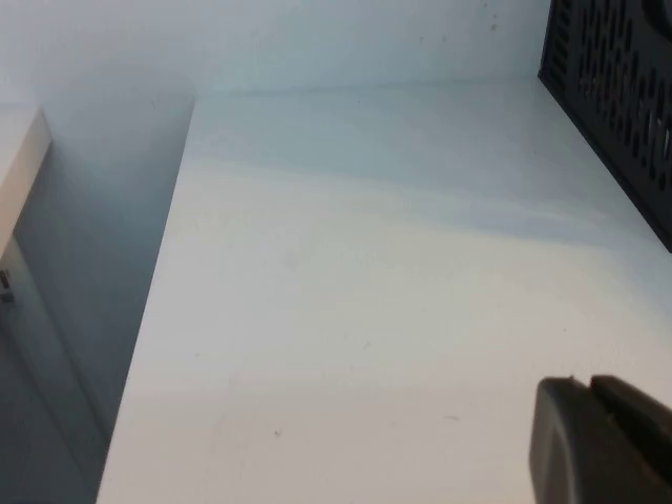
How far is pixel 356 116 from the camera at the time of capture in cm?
52.2

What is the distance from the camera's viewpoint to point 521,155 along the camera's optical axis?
18.59 inches

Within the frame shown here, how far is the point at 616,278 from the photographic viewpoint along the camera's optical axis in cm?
36.7

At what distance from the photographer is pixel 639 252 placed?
38.5 centimetres

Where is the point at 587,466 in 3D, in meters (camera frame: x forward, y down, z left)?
(0.081, 0.026, -0.032)

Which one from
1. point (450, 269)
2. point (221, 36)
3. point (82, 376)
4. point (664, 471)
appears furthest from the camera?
point (82, 376)

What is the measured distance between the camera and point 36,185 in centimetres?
59.4

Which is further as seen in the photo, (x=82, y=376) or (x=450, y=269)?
(x=82, y=376)

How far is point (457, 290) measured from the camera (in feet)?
1.185

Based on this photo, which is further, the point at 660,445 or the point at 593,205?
the point at 593,205

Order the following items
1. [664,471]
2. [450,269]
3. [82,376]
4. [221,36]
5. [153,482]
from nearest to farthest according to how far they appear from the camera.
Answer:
1. [664,471]
2. [153,482]
3. [450,269]
4. [221,36]
5. [82,376]

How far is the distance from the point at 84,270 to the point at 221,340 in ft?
1.269

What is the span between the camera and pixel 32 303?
62.6 cm

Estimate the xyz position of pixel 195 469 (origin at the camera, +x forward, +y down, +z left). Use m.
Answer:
(0.274, 0.090, 0.058)

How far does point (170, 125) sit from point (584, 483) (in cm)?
54.4

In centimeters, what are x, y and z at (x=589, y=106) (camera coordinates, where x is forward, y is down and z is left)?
(48.0, -11.6, -19.3)

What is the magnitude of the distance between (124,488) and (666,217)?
336mm

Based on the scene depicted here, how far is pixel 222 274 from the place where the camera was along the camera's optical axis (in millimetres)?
373

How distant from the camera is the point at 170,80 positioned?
54.5 cm

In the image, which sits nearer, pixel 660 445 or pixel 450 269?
pixel 660 445

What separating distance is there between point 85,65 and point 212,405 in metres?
0.358

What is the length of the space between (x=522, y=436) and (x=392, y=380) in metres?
0.064

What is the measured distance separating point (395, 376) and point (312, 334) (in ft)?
0.166
